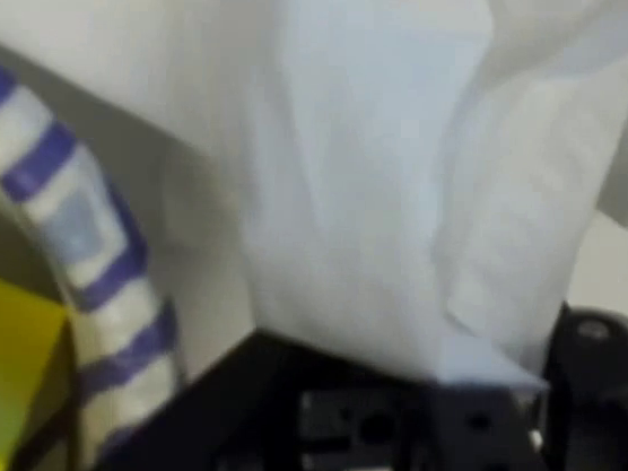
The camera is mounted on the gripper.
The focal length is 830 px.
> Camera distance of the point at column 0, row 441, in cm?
About 13.0 cm.
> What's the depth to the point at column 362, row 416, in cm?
About 12.1 cm.
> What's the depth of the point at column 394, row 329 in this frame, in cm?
About 11.7 cm.
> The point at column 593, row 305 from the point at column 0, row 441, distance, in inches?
About 4.9 in.
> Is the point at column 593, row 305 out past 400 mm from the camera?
No.
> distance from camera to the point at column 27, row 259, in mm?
About 157 mm.
